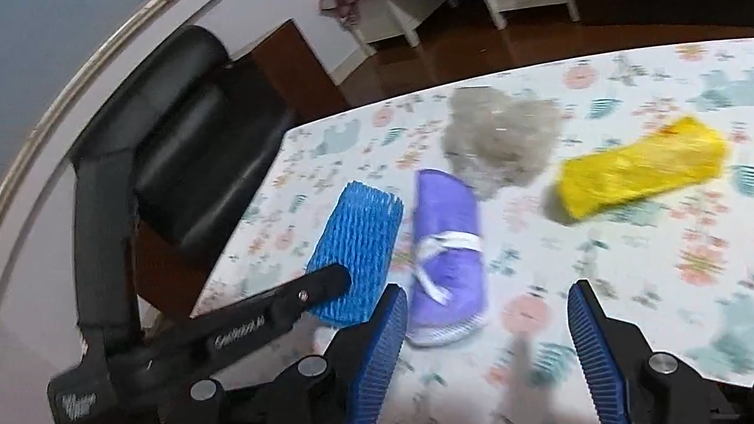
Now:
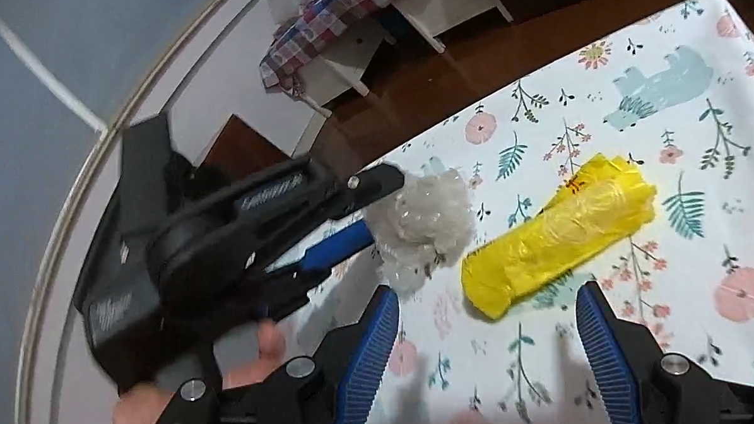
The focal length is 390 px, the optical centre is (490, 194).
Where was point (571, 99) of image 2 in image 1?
[664, 77]
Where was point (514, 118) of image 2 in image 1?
[612, 77]
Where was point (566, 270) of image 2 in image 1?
[645, 195]
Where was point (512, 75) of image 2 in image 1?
hidden
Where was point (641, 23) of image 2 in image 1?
[729, 41]
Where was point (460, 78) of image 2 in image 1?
[509, 58]
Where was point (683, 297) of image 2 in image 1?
[736, 236]
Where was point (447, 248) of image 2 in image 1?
[530, 167]
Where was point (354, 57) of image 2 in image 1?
[415, 7]
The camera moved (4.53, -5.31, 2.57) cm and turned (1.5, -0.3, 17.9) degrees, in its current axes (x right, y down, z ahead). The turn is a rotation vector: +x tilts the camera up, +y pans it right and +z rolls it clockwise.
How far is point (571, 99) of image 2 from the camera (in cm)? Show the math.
In image 1: (664, 77)
Lens distortion: too large to triangulate
Depth ≈ 21.9 cm
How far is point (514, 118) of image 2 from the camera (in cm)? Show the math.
In image 1: (612, 77)
Lens distortion: too large to triangulate
Depth ≈ 23.8 cm
